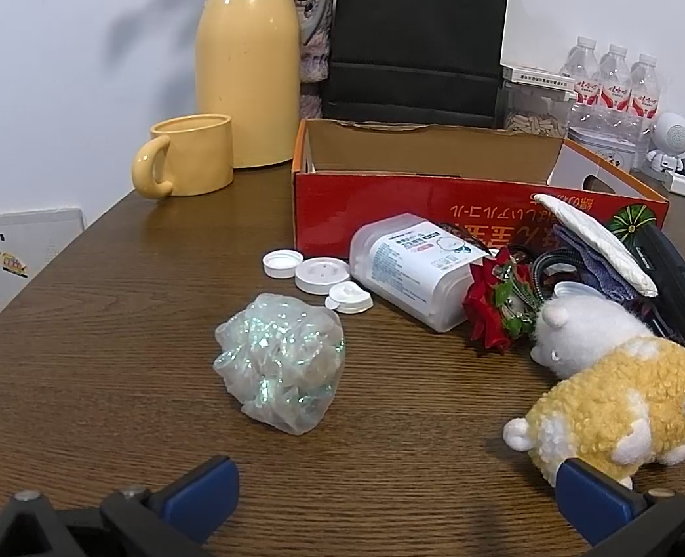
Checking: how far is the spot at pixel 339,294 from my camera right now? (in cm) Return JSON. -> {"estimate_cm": 32.1}
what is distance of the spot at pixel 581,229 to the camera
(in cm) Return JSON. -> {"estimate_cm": 30.1}
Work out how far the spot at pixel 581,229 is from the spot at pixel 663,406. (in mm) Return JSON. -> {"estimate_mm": 156}
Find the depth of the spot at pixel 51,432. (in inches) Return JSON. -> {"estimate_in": 8.6}
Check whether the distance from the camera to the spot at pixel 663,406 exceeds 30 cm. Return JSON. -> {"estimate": false}
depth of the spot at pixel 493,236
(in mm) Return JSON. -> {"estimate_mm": 374}
